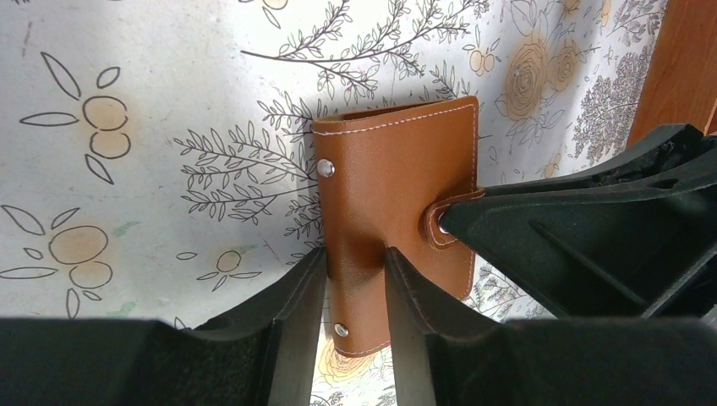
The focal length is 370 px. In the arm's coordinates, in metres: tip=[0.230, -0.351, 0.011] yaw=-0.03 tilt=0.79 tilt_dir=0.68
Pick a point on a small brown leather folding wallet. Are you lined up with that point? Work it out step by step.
Small brown leather folding wallet: pixel (396, 156)
Spot straight below the gripper: (355, 252)
Gap right in the image ≈ 0.015 m
Gap up in the image ≈ 0.039 m
Image right, in the arm's axes = (cos(yaw), sin(yaw)) = (cos(-0.03), sin(-0.03)) = (1.000, -0.030)
Image up, in the arm's axes = (-sin(yaw), cos(yaw)) = (0.030, 1.000)
Move = gap right · image right + gap up · image up = 0.015 · (1.000, -0.030) + 0.039 · (0.030, 1.000) = (0.016, 0.039) m
Goal = tip + move = (0.230, -0.351) + (0.016, 0.039) = (0.246, -0.312) m
Distance to move = √(0.016² + 0.039²) = 0.042 m
Lined up (within 0.02 m)? 0.042 ≥ 0.02, so no
